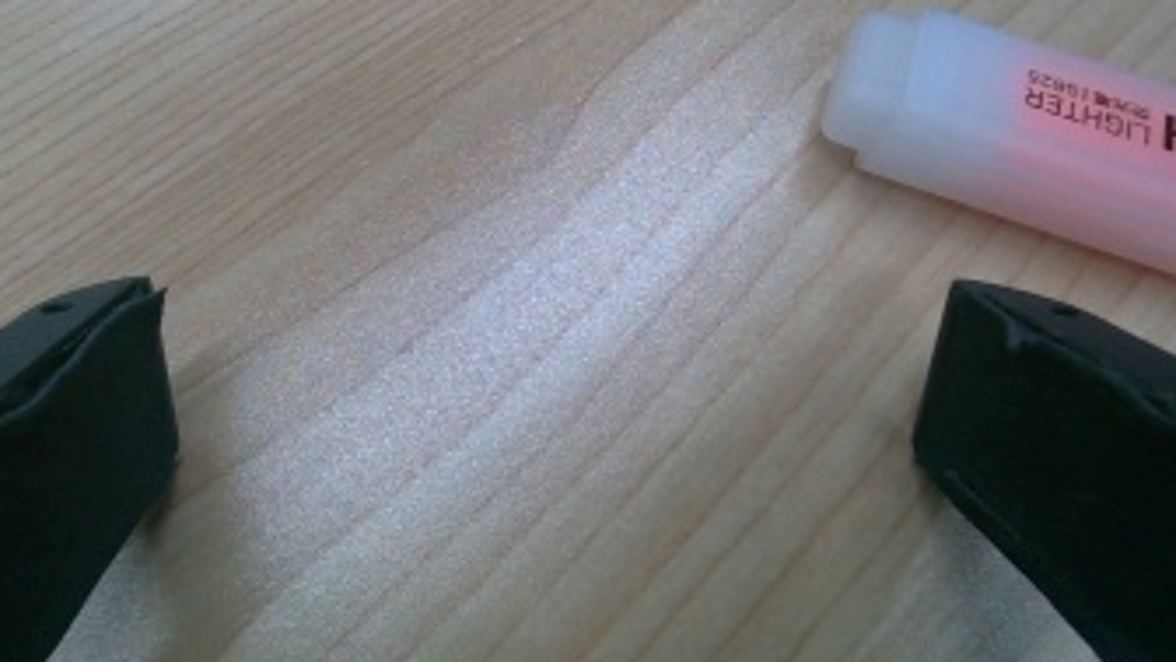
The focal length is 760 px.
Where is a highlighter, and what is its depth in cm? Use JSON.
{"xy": [1048, 138], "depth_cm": 9.9}
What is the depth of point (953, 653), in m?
0.087
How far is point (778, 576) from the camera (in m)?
0.090
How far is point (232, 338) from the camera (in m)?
0.101
